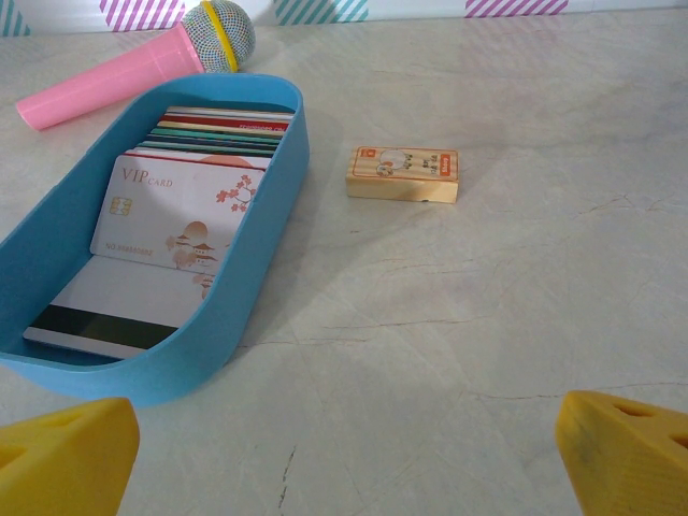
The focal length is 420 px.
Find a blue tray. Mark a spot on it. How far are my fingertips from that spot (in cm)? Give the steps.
Where the fingertips would meet: pixel (345, 418), depth ≈ 9.3 cm
Blue tray: pixel (44, 252), depth ≈ 19.2 cm
Ahead = object depth - fingertip depth = 19.2 - 9.3 = 9.9 cm
Right of the fingertips ≈ -13.7 cm
Down from the fingertips ≈ -3.8 cm
Straight-line distance = sqrt(ahead^2 + right^2 + down^2) = sqrt(9.9^2 + (-13.7)^2 + (-3.8)^2) = 17.3 cm
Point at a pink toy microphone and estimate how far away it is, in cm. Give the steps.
Pixel: (213, 40)
Opposite edges: (64, 121), (249, 19)
Size in pixels = sqrt((249 - 64)^2 + (121 - 19)^2) = 211 px
Real size ≈ 16.1 cm
Depth = focal length * real size / size in pixels = 420 * 16.1 / 211 = 32.0 cm
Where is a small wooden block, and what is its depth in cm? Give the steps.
Pixel: (383, 172)
Opposite edges: (349, 171), (458, 176)
Size in pixels = sqrt((458 - 349)^2 + (176 - 171)^2) = 109 px
Real size ≈ 6.0 cm
Depth = focal length * real size / size in pixels = 420 * 6.0 / 109 = 23.1 cm
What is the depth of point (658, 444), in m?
0.066
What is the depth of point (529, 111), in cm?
28.6
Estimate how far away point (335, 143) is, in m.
0.277
